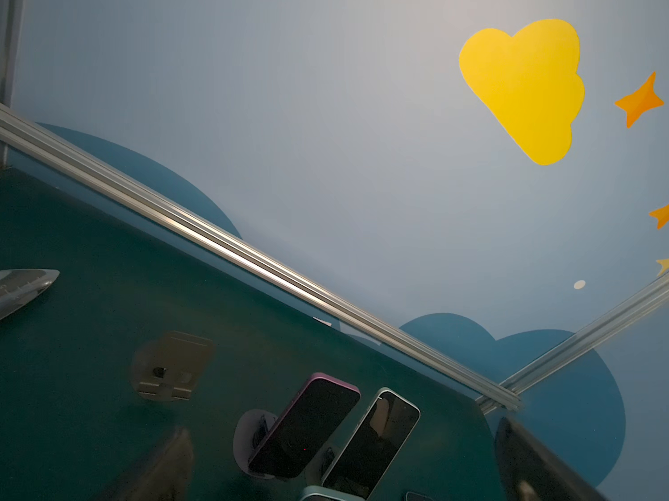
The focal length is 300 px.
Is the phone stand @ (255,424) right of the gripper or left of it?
Left.
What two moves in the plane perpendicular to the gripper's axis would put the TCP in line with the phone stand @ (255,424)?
11.8 centimetres left, then 28.6 centimetres down.
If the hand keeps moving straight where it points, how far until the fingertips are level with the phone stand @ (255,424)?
22.2 centimetres.
